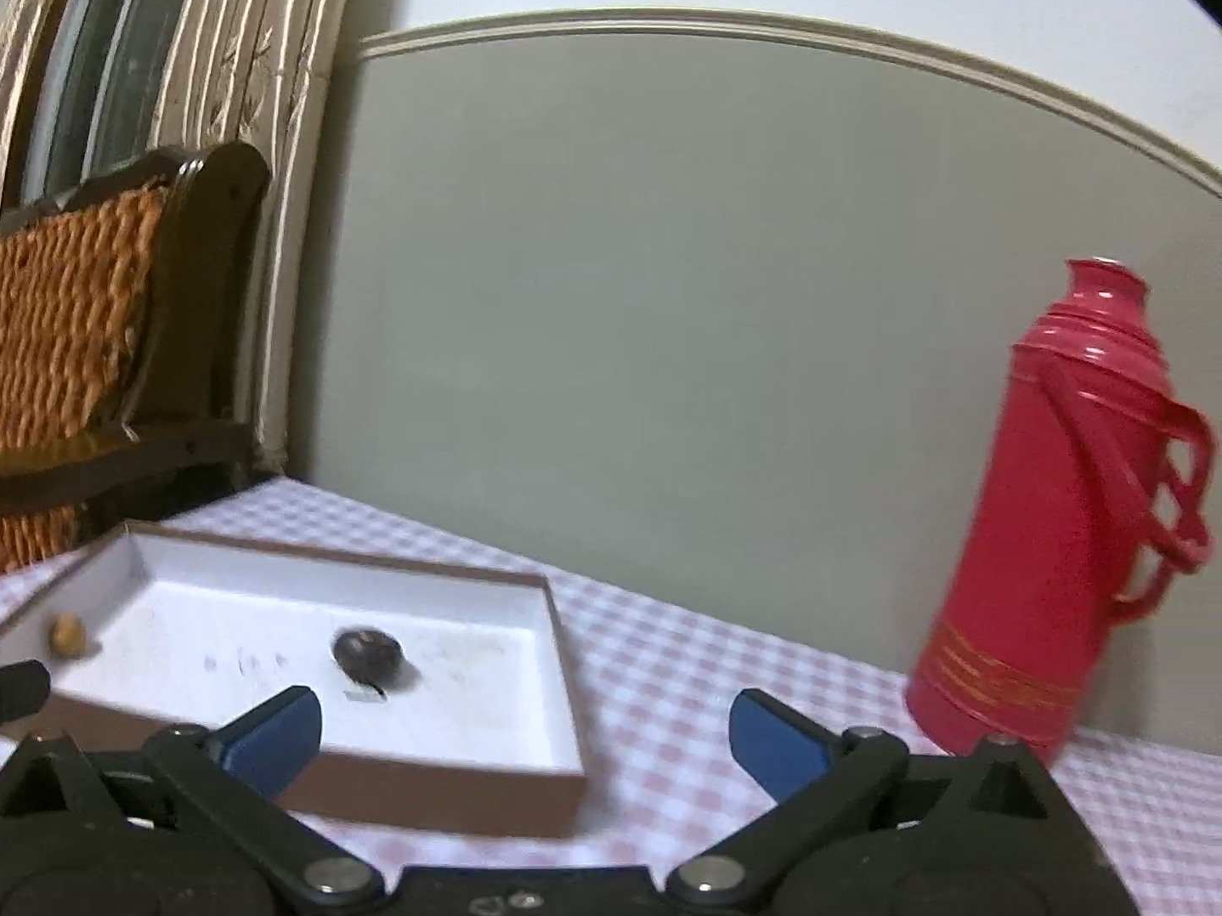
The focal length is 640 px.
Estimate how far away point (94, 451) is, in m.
0.499
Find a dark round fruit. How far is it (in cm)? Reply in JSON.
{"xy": [370, 655], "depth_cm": 36.1}
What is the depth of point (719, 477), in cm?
54.5
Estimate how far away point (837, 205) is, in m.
0.434
